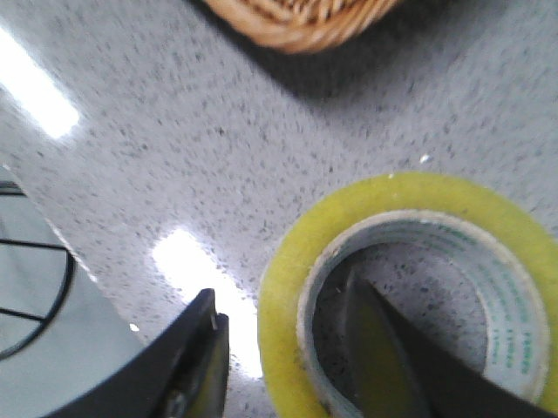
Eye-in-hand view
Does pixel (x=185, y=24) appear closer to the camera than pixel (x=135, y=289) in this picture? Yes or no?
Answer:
No
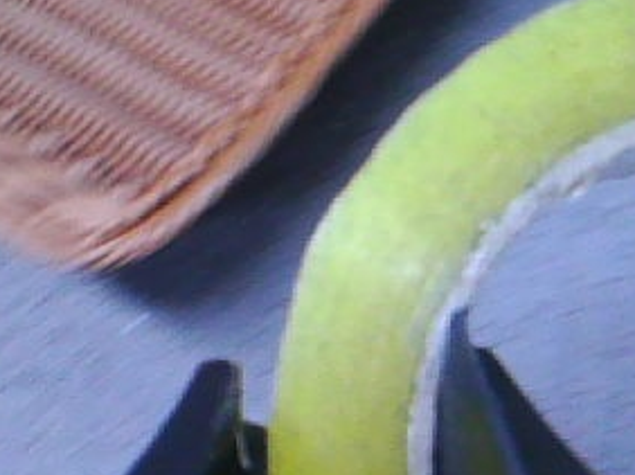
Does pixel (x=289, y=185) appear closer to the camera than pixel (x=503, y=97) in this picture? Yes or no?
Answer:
No
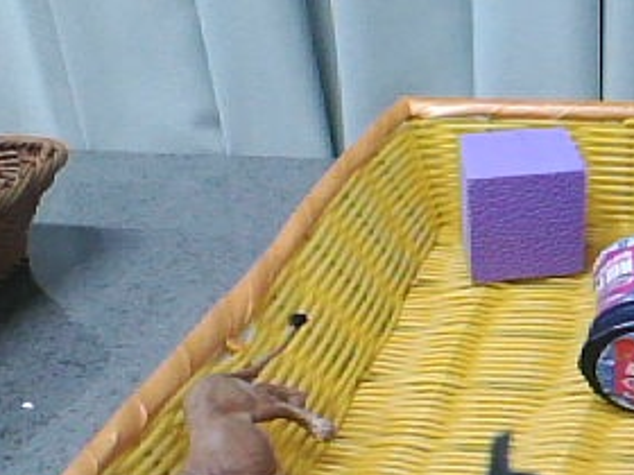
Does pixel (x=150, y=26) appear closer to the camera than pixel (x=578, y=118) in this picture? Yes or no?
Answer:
No
